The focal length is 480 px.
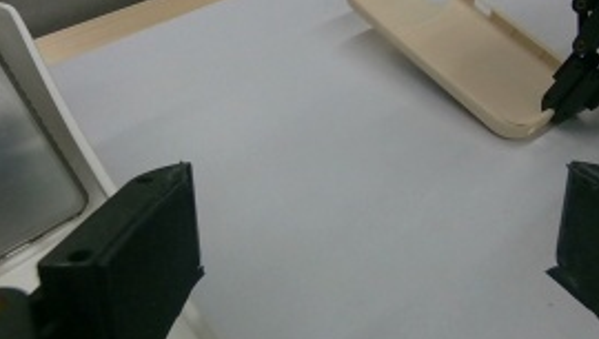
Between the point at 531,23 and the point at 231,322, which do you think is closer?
the point at 231,322

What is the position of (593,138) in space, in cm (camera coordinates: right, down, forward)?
(17.6, -1.8, 27.3)

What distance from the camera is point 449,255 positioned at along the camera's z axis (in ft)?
0.74

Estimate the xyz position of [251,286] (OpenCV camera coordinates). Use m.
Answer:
(-0.021, 0.054, 0.226)

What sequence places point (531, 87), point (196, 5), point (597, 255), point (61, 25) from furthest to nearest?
point (61, 25) → point (196, 5) → point (531, 87) → point (597, 255)

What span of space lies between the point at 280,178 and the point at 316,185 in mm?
21

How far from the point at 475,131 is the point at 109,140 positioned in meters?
0.23

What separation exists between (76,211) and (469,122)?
0.750ft

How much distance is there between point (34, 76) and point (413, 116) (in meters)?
0.21

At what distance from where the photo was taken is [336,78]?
13.23 inches

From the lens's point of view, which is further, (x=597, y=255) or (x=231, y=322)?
(x=231, y=322)

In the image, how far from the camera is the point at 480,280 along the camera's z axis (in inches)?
8.49

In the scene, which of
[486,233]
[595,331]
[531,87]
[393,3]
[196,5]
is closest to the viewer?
[595,331]

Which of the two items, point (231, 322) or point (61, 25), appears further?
point (61, 25)

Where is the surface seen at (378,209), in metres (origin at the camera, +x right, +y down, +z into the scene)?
(0.042, 0.021, 0.251)

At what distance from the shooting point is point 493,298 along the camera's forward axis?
0.687ft

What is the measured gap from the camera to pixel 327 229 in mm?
245

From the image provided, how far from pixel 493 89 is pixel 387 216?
124 millimetres

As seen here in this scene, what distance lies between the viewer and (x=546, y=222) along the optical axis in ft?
0.77

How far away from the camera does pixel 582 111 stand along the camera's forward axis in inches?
11.41

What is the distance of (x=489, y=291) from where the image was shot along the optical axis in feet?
0.69

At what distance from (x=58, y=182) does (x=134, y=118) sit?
0.08 metres

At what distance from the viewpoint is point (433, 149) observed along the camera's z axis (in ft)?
0.91
